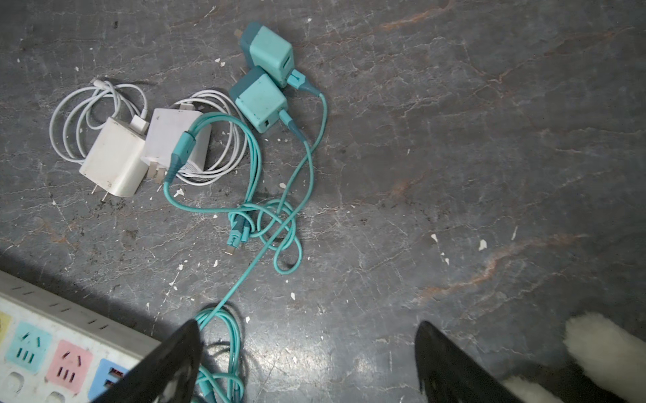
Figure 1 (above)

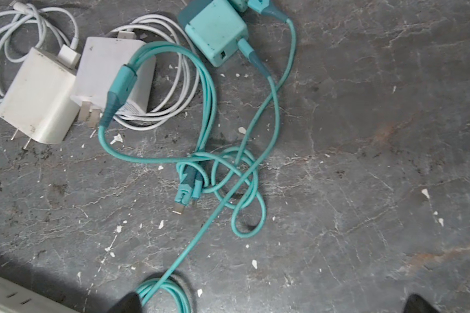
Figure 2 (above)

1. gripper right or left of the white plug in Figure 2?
right
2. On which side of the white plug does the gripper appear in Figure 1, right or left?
right
